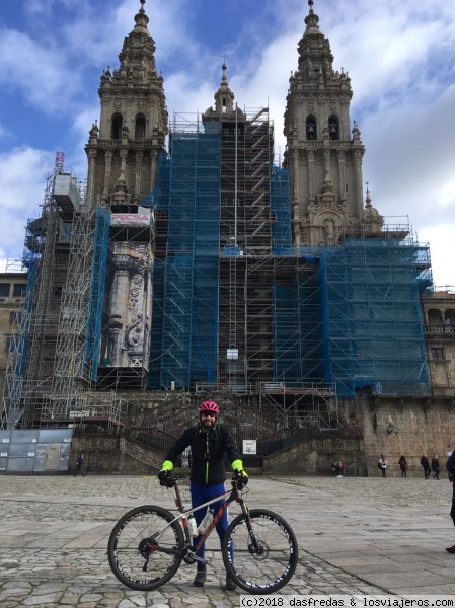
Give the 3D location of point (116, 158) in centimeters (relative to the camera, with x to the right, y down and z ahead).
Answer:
(-1080, -1409, 5447)

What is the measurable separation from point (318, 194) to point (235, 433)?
94.9 feet

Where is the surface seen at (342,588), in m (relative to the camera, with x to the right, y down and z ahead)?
(1.07, 2.65, 5.24)

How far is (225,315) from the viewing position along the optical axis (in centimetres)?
4594

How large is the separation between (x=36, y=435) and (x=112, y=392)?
690 centimetres

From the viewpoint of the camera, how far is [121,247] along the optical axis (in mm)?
44750

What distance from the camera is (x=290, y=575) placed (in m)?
5.11

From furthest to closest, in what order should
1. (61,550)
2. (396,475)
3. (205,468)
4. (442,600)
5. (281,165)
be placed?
(281,165) → (396,475) → (61,550) → (205,468) → (442,600)

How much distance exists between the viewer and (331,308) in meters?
42.0

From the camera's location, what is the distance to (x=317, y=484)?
22.6 metres

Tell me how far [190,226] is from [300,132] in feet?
53.9

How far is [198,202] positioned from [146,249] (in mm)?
7260

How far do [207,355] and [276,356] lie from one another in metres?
5.38

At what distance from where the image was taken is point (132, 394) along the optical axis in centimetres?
3725

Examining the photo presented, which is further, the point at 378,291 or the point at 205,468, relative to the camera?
the point at 378,291

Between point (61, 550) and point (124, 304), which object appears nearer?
point (61, 550)

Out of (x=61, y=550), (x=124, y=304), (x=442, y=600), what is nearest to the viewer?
(x=442, y=600)

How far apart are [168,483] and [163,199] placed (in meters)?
47.0

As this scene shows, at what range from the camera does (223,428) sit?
604 cm

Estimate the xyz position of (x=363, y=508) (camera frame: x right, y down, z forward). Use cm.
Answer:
(329, 495, 1362)

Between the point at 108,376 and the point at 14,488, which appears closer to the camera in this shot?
the point at 14,488

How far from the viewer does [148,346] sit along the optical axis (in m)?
43.2

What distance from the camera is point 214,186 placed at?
49.4 m
